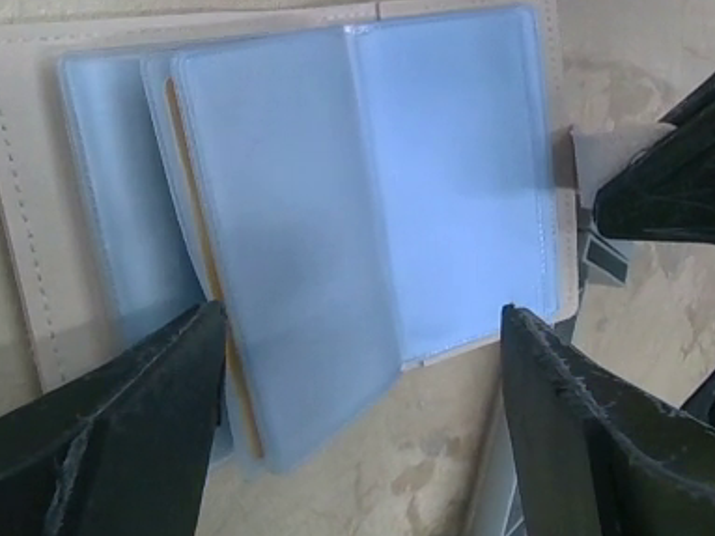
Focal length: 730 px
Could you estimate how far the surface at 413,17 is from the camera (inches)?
Approximately 7.7 inches.
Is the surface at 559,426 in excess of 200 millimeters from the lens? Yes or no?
No.
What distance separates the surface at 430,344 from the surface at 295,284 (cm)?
The distance is about 5.6 centimeters.
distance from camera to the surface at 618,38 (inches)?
The camera is 11.5 inches from the surface at 618,38.
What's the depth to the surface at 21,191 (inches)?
5.5 inches or so.
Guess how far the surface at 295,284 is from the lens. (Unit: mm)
169 millimeters, roughly.
